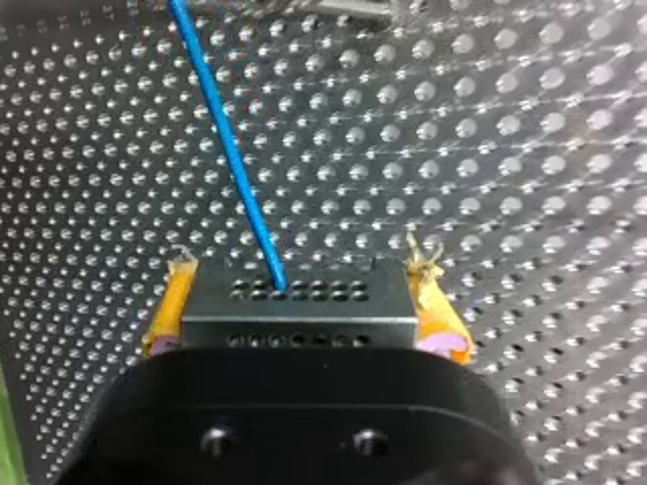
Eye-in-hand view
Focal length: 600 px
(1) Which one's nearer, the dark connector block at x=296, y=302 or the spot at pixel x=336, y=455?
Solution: the spot at pixel x=336, y=455
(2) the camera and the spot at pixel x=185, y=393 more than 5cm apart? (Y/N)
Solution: Y
